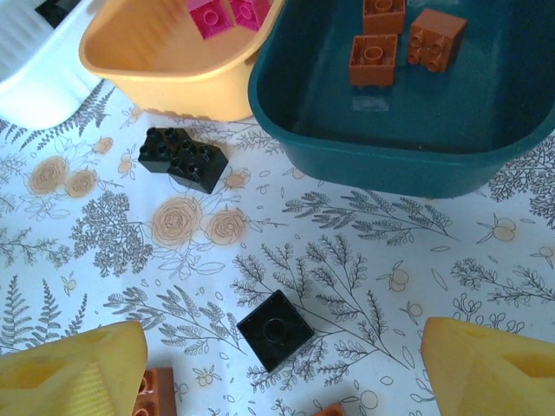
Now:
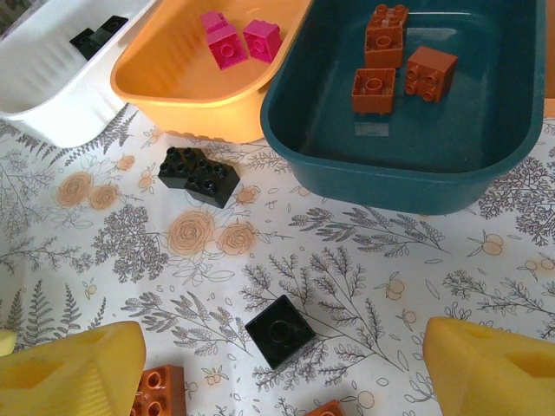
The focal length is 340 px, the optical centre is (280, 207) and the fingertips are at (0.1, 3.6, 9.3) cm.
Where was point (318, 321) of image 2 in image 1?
[316, 315]
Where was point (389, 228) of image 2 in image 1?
[392, 213]
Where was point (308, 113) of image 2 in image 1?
[300, 87]
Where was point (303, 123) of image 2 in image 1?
[296, 98]
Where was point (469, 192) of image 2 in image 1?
[480, 174]
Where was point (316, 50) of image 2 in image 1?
[308, 16]
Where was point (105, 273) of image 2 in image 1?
[85, 267]
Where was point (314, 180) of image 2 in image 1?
[308, 162]
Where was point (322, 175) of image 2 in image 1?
[317, 156]
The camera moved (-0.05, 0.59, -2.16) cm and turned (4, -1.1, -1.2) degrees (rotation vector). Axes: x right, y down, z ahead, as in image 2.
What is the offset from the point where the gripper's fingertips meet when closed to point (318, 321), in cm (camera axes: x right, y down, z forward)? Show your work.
In image 1: (316, 315)
Lens distortion: small
With the camera's turn undone = (316, 315) rotated by (-4, 1.1, 1.2) degrees = (321, 343)
Shift in y = 343 − 321 = 22 px
Pixels from centre = 343 − 207 = 136 px
Depth = (focal length × move down − pixels from centre × move ahead) ÷ shift = (340 × 0.59 − 136 × (-2.16)) ÷ 22 = (200.6 − (-293.76)) ÷ 22 = 494.36 ÷ 22 = 22.5 cm
Right of the camera = (x − centre x) × depth ÷ focal length = (318 − 280) × 22.5 ÷ 340 = 2.5 cm
Down from the camera = (y − centre y) × depth ÷ focal length = (321 − 207) × 22.5 ÷ 340 = 7.5 cm
Offset = (right, down, depth) − fingertips = (2.5, 7.5, 22.5) − (0.1, 3.6, 9.3) = (2.4, 3.9, 13.2) cm
Would the fingertips close on that exact spot? no
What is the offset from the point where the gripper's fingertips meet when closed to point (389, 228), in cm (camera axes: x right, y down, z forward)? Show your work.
In image 1: (392, 213)
Lens distortion: small
With the camera's turn undone = (392, 213) rotated by (-4, 1.1, 1.2) degrees = (399, 239)
Shift in y = 239 − 228 = 11 px
Pixels from centre = 239 − 207 = 32 px
Depth = (focal length × move down − pixels from centre × move ahead) ÷ shift = (340 × 0.59 − 32 × (-2.16)) ÷ 11 = (200.6 − (-69.12)) ÷ 11 = 269.72 ÷ 11 = 24.5 cm
Right of the camera = (x − centre x) × depth ÷ focal length = (389 − 280) × 24.5 ÷ 340 = 7.9 cm
Down from the camera = (y − centre y) × depth ÷ focal length = (228 − 207) × 24.5 ÷ 340 = 1.5 cm
Offset = (right, down, depth) − fingertips = (7.9, 1.5, 24.5) − (0.1, 3.6, 9.3) = (7.8, -2.1, 15.2) cm
Would the fingertips close on that exact spot? no
